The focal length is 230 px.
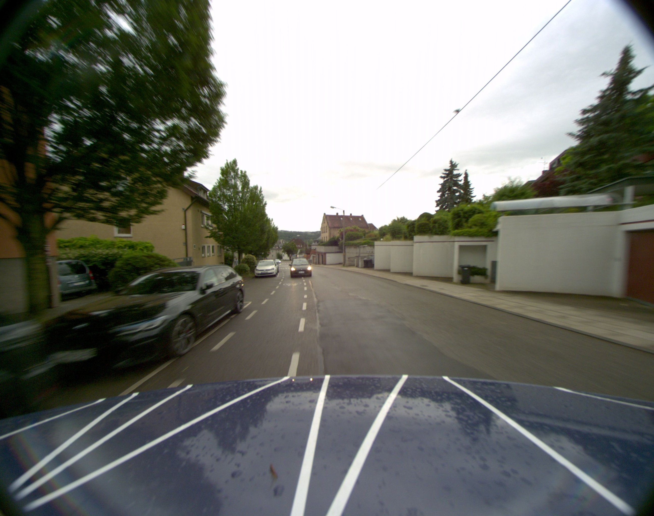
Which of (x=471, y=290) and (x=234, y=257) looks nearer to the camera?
(x=471, y=290)

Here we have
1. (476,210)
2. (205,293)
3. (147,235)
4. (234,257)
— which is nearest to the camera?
(205,293)

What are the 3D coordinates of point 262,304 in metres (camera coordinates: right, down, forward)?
(-2.45, 1.63, 8.53)

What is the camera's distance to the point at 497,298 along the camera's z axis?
7.58m

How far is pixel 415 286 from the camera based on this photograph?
10825 mm

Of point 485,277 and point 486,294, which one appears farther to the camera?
point 485,277

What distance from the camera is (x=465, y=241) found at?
11388mm

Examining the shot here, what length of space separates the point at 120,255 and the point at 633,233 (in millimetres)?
20600

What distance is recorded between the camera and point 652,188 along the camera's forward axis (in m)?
7.46

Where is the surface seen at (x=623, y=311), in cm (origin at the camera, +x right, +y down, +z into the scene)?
(788, 135, 613)

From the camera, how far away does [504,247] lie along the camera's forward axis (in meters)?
8.67

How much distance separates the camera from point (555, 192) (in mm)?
21422

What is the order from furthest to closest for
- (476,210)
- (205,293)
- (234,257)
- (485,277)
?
1. (234,257)
2. (476,210)
3. (485,277)
4. (205,293)

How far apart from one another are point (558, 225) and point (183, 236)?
70.8 feet

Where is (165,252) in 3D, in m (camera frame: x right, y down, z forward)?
(-12.49, -0.63, 17.64)

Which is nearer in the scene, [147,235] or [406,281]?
[406,281]

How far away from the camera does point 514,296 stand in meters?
8.05

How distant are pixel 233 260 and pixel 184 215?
15.6m

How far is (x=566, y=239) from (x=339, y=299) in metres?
8.05

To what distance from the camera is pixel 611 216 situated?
7.31 metres

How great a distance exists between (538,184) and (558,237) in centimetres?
2030

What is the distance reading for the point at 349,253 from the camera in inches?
1283

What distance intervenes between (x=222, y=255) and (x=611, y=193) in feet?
96.6
